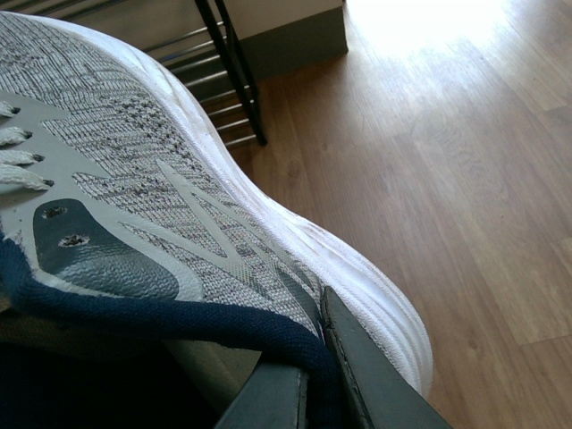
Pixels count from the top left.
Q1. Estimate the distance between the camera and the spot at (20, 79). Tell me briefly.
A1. 134 millimeters or so.

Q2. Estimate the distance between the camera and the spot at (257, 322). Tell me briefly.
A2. 67 millimeters or so.

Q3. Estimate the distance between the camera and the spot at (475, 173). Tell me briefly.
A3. 626 millimeters or so.

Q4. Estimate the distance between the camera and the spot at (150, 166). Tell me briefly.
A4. 112 millimeters or so.

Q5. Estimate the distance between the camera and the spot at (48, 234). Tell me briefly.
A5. 74 millimeters or so.

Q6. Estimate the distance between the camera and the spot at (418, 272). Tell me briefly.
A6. 561 millimeters or so.

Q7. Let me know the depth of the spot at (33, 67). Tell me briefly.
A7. Estimated at 139 millimeters.

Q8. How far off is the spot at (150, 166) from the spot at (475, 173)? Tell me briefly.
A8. roughly 640 millimeters

